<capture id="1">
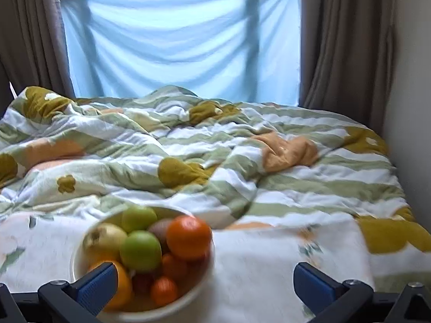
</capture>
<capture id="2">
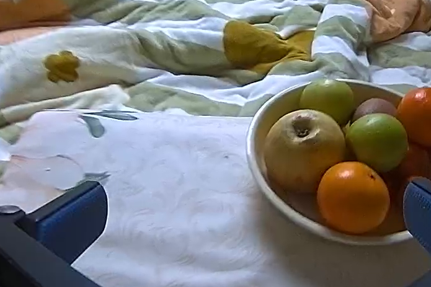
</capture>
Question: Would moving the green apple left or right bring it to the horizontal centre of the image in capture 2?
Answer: left

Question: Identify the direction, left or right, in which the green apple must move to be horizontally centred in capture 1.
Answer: right

